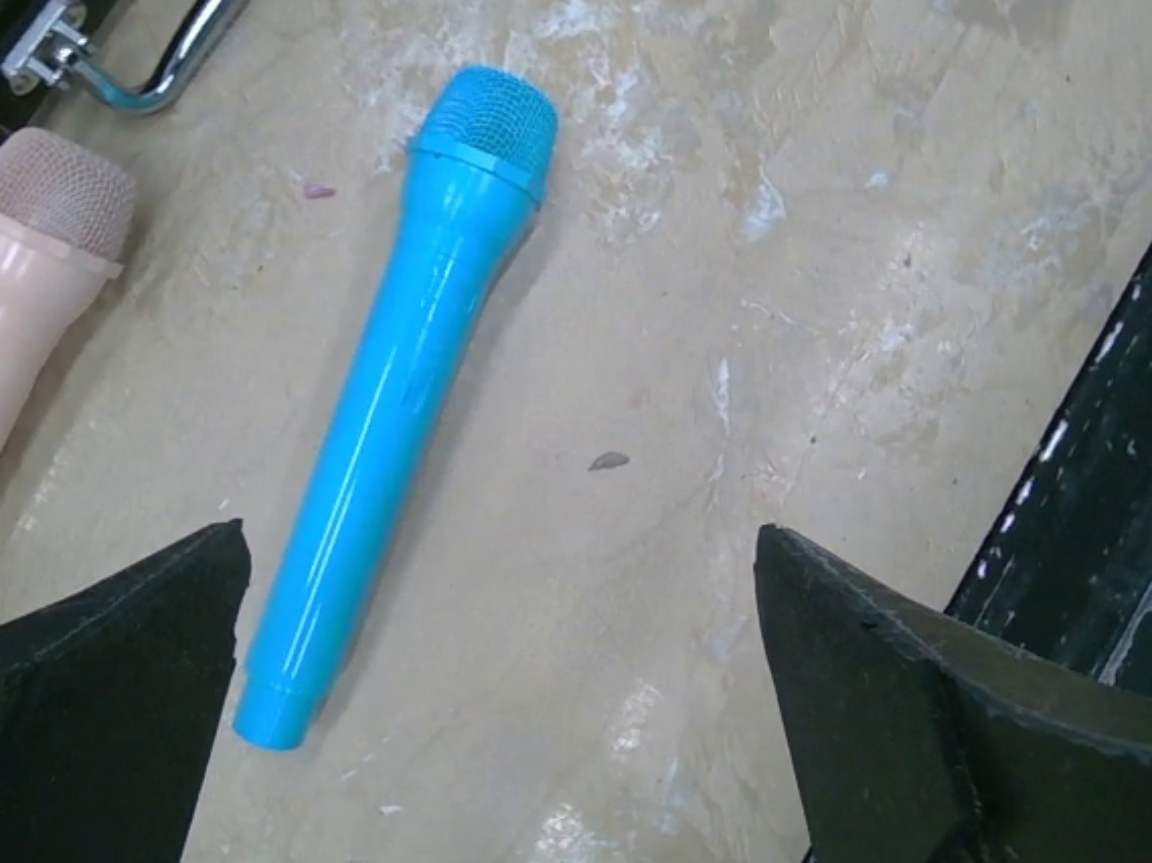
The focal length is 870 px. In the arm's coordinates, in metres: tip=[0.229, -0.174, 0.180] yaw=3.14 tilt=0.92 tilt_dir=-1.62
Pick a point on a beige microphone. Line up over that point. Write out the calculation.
Beige microphone: at (49, 203)
Going straight down, the gripper lands at: (495, 503)
Offset right in the image ≈ -0.136 m
Offset up in the image ≈ 0.093 m
Image right, in the arm's axes = (cos(yaw), sin(yaw)) = (cos(3.14), sin(3.14)) = (-1.000, 0.002)
Image up, in the arm's axes = (-sin(yaw), cos(yaw)) = (-0.002, -1.000)
Move = offset right * image right + offset up * image up = -0.136 * (-1.000, 0.002) + 0.093 * (-0.002, -1.000) = (0.136, -0.093) m
New position = tip + move = (0.229, -0.174) + (0.136, -0.093) = (0.365, -0.267) m
Distance to move = sqrt(0.136^2 + (-0.093)^2) = 0.165 m
Lined up already (within 0.02 m)? 0.165 >= 0.02, so no
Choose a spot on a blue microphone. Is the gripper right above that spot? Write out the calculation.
Blue microphone: at (488, 130)
Going straight down, the gripper lands at: (495, 503)
Offset right in the image ≈ -0.002 m
Offset up in the image ≈ 0.119 m
Image right, in the arm's axes = (cos(yaw), sin(yaw)) = (cos(3.14), sin(3.14)) = (-1.000, 0.002)
Image up, in the arm's axes = (-sin(yaw), cos(yaw)) = (-0.002, -1.000)
Move = offset right * image right + offset up * image up = -0.002 * (-1.000, 0.002) + 0.119 * (-0.002, -1.000) = (0.002, -0.119) m
New position = tip + move = (0.229, -0.174) + (0.002, -0.119) = (0.231, -0.293) m
Distance to move = sqrt(0.002^2 + (-0.119)^2) = 0.119 m
Lined up (within 0.02 m)? 0.119 >= 0.02, so no
